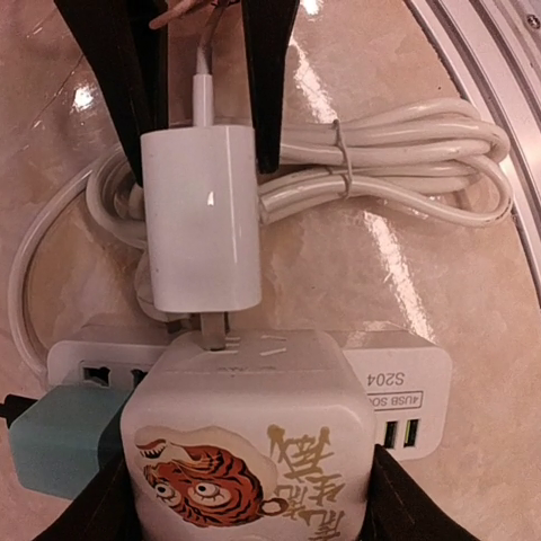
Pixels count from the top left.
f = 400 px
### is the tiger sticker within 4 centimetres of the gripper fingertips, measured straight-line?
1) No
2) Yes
2

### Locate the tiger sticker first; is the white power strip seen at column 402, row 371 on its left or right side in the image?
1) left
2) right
2

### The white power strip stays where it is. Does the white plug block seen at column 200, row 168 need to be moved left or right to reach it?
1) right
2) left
1

